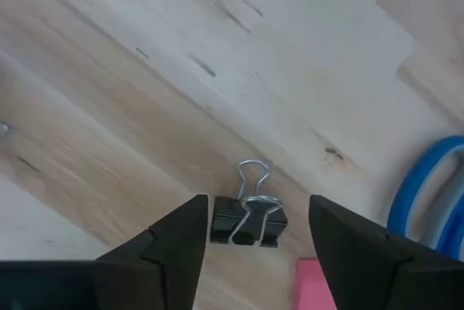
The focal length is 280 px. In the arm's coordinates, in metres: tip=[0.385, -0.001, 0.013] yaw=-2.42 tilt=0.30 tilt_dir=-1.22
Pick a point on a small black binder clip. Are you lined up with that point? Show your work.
Small black binder clip: at (249, 225)
Going straight down, the gripper lands at: (251, 194)
Error right in the picture ≈ -0.002 m
Error up in the picture ≈ -0.013 m
Picture right, in the arm's axes = (cos(yaw), sin(yaw)) = (cos(-2.42), sin(-2.42)) = (-0.751, -0.661)
Picture up, in the arm's axes = (-sin(yaw), cos(yaw)) = (0.661, -0.751)
Move = error right · picture right + error up · picture up = -0.002 · (-0.751, -0.661) + (-0.013) · (0.661, -0.751) = (-0.007, 0.011) m
Goal = tip + move = (0.385, -0.001) + (-0.007, 0.011) = (0.378, 0.010) m
Length of the move = √((-0.007)² + 0.011²) = 0.013 m
Lined up (within 0.02 m)? 0.013 < 0.02, so yes
